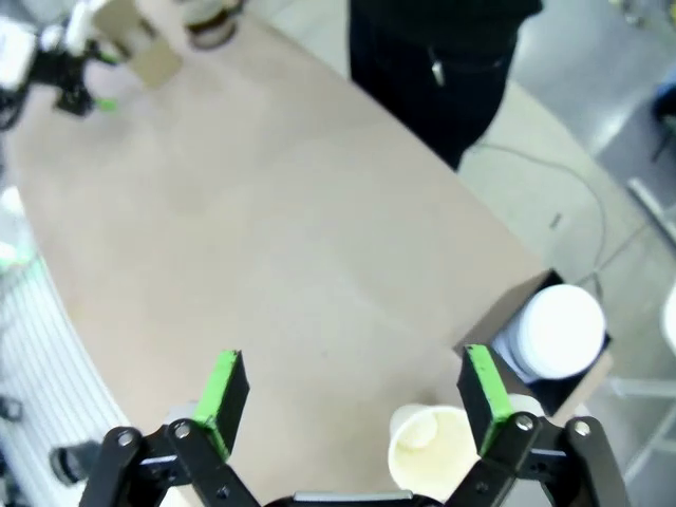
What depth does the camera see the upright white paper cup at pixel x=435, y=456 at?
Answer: 44.5 centimeters.
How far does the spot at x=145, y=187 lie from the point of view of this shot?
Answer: 56.3 centimeters.
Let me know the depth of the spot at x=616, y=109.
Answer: 156.6 centimeters.
